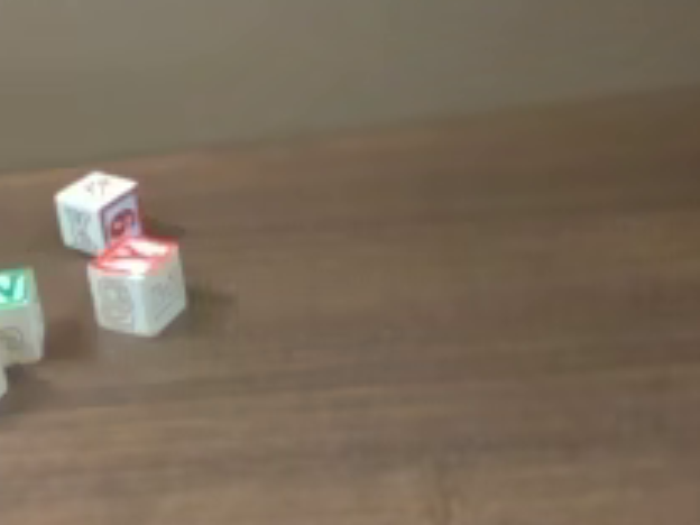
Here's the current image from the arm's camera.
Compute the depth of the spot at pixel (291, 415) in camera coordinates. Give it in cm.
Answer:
Close to 41.4 centimetres.
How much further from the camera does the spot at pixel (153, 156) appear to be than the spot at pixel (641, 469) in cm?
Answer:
by 24.1 centimetres
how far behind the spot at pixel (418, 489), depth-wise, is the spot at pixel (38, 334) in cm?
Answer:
Estimated 7.2 centimetres.
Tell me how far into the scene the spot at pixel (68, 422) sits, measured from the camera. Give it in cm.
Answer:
I'd say 41.5 centimetres.
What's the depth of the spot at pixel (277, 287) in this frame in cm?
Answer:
Close to 49.3 centimetres.
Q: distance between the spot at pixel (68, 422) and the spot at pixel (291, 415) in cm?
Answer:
Around 8.5 centimetres.
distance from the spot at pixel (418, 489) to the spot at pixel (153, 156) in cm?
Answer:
It comes to 31.2 centimetres.
